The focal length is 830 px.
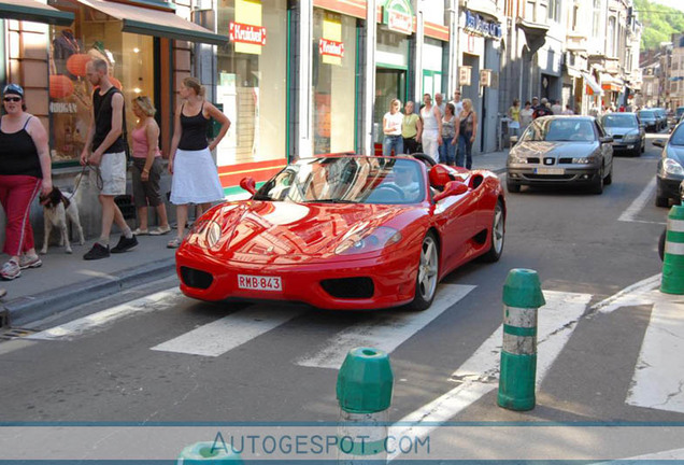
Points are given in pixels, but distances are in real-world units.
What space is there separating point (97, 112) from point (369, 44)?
1149 centimetres

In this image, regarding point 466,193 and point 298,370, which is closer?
point 298,370

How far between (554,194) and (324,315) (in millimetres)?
10784

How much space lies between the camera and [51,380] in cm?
524

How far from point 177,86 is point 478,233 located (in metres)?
5.86

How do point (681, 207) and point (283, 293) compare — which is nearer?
point (283, 293)

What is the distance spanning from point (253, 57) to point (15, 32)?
6.11 m

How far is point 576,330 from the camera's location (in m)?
6.41

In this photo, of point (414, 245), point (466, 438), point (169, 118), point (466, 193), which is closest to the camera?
point (466, 438)

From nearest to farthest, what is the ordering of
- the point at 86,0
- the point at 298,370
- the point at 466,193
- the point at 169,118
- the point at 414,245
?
the point at 298,370
the point at 414,245
the point at 466,193
the point at 86,0
the point at 169,118

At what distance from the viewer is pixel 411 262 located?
665 centimetres

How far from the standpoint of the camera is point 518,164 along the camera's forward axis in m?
16.2

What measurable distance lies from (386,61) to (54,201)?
13447 mm

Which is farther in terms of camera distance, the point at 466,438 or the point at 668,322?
the point at 668,322

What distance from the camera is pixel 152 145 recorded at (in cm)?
1037

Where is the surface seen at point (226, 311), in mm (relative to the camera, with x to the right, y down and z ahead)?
(-983, 672, 7023)

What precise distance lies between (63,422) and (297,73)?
12.6 m

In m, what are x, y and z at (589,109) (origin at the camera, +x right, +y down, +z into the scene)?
(16.30, -8.10, 54.34)

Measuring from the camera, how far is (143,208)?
1073 centimetres

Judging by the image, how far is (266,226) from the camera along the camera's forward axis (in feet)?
22.7

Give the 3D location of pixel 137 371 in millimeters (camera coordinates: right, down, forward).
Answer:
(-1334, 907, 5379)

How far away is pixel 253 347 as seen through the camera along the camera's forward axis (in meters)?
5.95

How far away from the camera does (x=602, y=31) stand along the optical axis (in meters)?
55.9
